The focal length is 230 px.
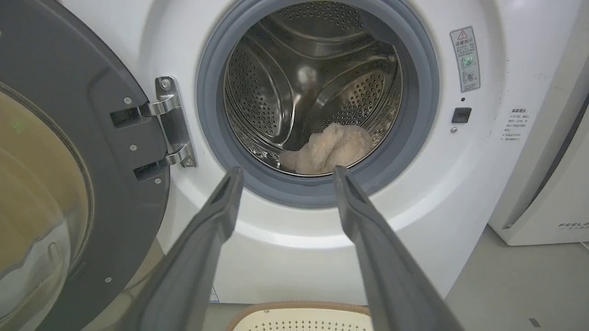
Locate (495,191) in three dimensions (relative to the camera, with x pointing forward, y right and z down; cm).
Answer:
(34.6, 32.5, 4.8)

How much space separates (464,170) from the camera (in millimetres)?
336

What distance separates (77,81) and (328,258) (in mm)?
453

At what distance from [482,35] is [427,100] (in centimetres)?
9.5

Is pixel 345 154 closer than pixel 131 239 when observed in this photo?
No

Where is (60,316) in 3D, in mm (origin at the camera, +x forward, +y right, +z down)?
(273, -300, 203)

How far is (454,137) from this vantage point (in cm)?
32.8

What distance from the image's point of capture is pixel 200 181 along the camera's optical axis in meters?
0.388

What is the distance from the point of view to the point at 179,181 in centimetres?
37.4

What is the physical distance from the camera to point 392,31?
28.4 cm

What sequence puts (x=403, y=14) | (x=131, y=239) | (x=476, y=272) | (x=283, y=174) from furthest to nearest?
(x=476, y=272) → (x=283, y=174) → (x=131, y=239) → (x=403, y=14)

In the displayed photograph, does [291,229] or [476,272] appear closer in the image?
[291,229]

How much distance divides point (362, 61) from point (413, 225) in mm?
479

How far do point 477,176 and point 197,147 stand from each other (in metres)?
0.437

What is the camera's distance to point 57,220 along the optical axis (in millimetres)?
199

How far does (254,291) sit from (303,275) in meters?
0.127

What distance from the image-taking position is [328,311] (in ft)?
1.343

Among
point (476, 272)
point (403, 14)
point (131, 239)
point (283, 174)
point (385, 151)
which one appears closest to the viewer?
point (403, 14)

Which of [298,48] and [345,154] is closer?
[345,154]

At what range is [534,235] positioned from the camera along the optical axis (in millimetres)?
621

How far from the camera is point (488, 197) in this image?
1.156 feet

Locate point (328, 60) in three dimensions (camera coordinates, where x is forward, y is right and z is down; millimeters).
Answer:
(650, 108, -293)

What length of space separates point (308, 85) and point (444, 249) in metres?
0.538
